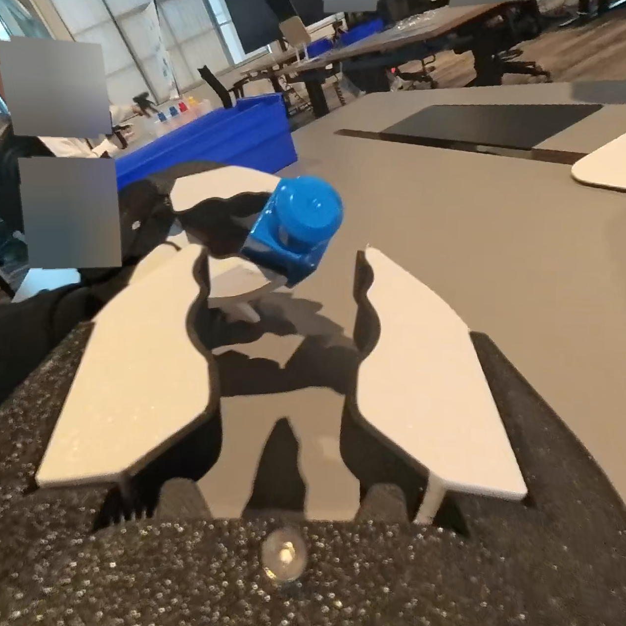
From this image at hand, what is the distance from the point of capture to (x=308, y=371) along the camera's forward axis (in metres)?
0.249

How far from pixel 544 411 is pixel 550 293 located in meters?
0.182

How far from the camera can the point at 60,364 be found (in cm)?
7.7

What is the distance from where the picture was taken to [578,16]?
389.7 cm

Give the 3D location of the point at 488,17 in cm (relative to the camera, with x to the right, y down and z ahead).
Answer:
(97.4, -168.2, 218.2)

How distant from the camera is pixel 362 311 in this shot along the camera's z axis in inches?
4.02

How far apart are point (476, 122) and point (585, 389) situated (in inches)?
15.44

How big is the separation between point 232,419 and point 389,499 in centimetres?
19.2

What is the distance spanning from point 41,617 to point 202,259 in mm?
85

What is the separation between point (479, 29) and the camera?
223.9 cm

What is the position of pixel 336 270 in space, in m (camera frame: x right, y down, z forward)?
(0.017, -0.037, 0.326)

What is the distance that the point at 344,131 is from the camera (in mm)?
647

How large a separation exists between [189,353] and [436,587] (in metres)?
0.055

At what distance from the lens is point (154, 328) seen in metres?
0.086

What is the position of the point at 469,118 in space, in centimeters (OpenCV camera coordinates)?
(19.1, -24.5, 49.2)

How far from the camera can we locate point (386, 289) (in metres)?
0.104

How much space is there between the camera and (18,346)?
0.302 metres

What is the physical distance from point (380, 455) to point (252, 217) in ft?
0.560
